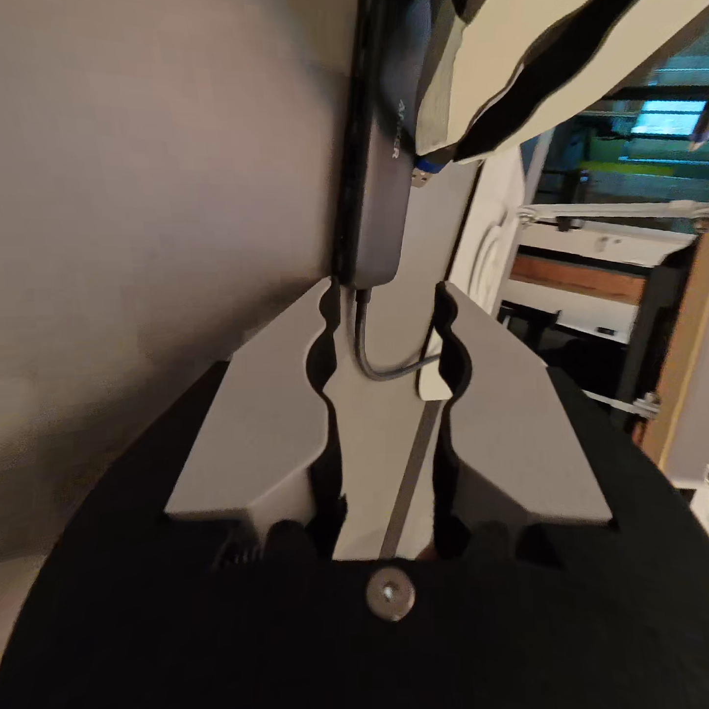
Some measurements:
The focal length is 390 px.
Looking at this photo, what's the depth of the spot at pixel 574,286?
2338 millimeters
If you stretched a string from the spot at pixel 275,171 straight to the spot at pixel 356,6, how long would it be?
64 millimeters
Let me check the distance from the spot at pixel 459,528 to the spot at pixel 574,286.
2400 millimeters
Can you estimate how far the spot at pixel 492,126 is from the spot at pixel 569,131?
5747 millimeters
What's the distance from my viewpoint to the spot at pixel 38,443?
87 millimeters
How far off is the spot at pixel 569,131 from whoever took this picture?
4469 millimeters
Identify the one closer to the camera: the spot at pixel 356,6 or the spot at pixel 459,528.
The spot at pixel 356,6
